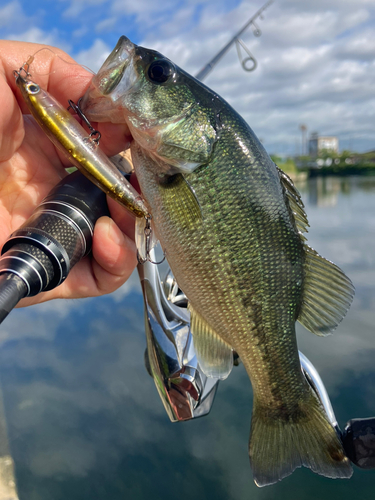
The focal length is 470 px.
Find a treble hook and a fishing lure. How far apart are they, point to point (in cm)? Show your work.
Treble hook: at (148, 244), depth ≈ 19.9 cm
Fishing lure: at (78, 142), depth ≈ 18.5 cm
Offset in the image plane ≈ 4.8 cm
Depth offset = 19.9 − 18.5 = 1.4 cm
Straight-line distance = √(offset in the image plane² + depth offset²) = √(4.8² + 1.4²) = 5.0 cm
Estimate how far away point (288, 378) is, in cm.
20.8
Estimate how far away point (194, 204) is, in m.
0.19
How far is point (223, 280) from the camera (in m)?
0.19
